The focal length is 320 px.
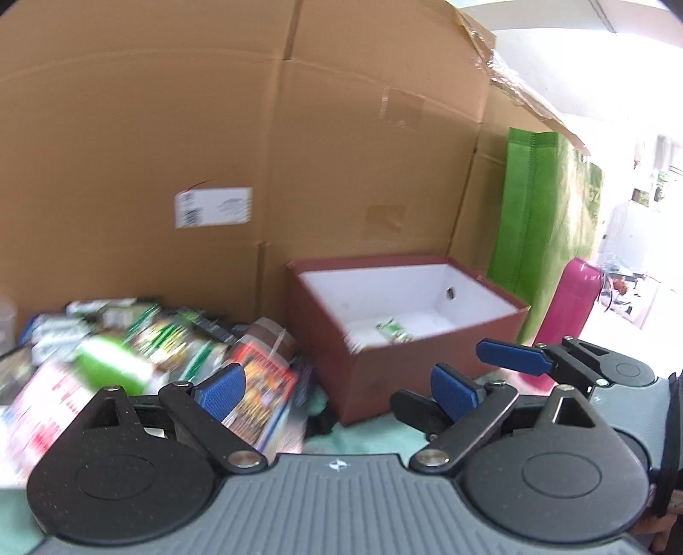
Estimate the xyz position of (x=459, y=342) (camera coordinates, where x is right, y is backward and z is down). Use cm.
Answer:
(13.1, -31.8, 5.6)

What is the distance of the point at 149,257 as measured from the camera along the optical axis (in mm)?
307

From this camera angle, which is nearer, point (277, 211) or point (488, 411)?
point (488, 411)

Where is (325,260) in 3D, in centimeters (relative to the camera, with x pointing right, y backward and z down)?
(-1.5, -42.0, -3.9)

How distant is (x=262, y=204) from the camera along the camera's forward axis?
0.342 m

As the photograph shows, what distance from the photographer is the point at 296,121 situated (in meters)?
0.310

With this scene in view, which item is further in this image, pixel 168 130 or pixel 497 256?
pixel 497 256

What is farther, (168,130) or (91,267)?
(91,267)

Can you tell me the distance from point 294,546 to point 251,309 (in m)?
0.381

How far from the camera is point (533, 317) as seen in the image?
1.482 feet

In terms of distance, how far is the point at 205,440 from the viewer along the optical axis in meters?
0.066

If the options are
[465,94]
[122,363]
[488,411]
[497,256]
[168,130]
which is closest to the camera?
[488,411]

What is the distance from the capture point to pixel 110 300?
0.303 metres

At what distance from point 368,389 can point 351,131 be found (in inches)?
11.34

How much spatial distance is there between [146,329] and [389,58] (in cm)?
40.7

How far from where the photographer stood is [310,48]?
270 millimetres

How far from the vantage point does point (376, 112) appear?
13.60 inches

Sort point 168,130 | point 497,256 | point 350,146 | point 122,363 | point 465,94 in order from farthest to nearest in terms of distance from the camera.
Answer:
point 497,256 → point 465,94 → point 350,146 → point 168,130 → point 122,363

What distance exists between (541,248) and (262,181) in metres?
0.420

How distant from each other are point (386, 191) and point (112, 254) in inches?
13.88

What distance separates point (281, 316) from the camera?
43.1 cm

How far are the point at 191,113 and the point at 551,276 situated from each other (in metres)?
0.548

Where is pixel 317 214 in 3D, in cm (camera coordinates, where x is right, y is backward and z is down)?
(-2.3, -38.2, -9.3)
